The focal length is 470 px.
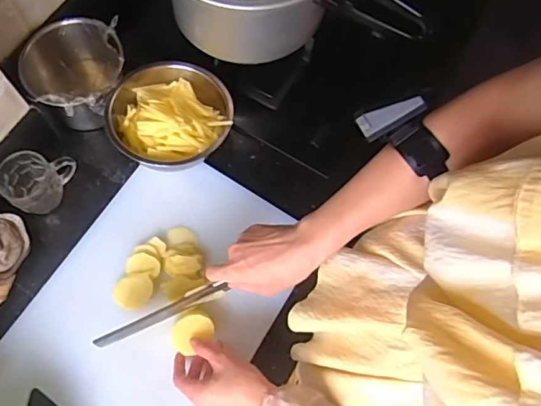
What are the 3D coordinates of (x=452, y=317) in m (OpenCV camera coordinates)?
(0.120, 0.075, 0.342)

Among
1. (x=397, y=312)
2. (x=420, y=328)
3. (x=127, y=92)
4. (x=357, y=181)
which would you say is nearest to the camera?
(x=420, y=328)

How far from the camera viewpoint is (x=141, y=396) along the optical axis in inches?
25.15

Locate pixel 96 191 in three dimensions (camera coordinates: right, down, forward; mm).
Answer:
(-275, -19, 721)

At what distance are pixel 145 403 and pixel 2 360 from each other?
20.0 cm

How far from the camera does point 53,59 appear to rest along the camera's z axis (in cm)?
67.8

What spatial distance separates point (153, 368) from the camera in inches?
25.55

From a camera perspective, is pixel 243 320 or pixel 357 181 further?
pixel 243 320

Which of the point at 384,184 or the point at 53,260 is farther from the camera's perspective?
the point at 53,260

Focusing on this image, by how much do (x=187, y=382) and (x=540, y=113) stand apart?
46.6cm

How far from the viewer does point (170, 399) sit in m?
0.644

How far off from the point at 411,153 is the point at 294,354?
294mm

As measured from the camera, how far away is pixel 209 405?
22.19 inches

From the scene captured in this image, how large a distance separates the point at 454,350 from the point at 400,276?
0.162 m

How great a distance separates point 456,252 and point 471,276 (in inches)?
0.72

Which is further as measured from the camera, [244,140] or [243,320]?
[244,140]

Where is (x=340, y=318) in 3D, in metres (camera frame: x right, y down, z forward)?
(0.070, 0.117, 0.515)

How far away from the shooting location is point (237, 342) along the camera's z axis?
0.651 m

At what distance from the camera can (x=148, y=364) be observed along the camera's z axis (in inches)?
25.58

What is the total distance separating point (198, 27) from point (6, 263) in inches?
17.00

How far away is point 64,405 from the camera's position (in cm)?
61.7

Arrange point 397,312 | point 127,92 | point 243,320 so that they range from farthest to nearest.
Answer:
point 127,92, point 243,320, point 397,312

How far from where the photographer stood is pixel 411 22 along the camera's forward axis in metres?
0.574
